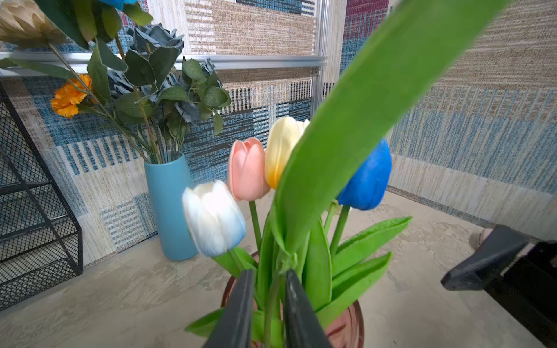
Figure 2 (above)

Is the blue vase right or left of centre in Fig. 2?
Left.
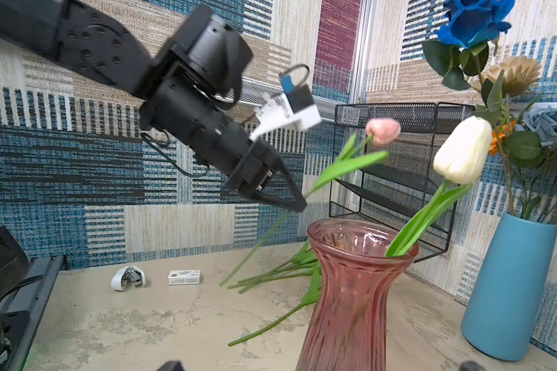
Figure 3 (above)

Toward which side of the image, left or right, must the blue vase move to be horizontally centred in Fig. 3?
Left.
